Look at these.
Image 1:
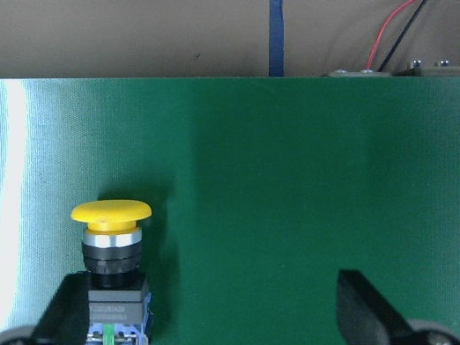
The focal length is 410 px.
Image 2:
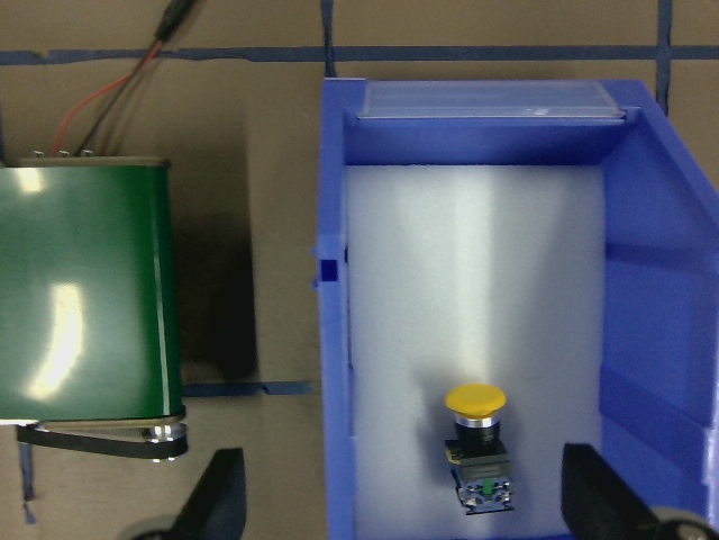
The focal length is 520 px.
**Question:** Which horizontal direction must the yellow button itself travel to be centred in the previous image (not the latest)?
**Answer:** Right

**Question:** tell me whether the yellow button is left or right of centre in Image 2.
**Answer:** Right

